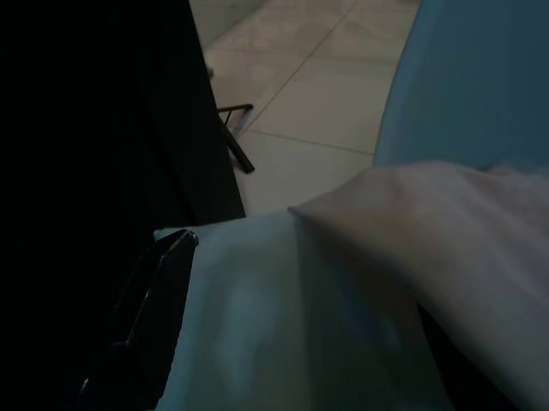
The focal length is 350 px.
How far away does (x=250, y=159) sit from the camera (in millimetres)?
939

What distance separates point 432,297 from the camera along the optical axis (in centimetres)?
7.9

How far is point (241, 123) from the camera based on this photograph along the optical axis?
1051 mm

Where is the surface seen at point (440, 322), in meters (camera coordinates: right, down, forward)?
(0.036, 0.026, 0.077)

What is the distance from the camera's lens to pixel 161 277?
3.31 inches

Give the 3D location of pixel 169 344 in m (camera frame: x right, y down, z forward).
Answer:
(-0.027, 0.035, 0.086)

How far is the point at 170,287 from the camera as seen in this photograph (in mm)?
89

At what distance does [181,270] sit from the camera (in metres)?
0.099

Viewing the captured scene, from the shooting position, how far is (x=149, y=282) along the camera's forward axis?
0.079 metres

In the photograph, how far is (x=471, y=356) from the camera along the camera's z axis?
2.81 inches

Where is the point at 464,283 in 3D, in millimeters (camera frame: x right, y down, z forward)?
(43, 18, 79)

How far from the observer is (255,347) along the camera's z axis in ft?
0.574
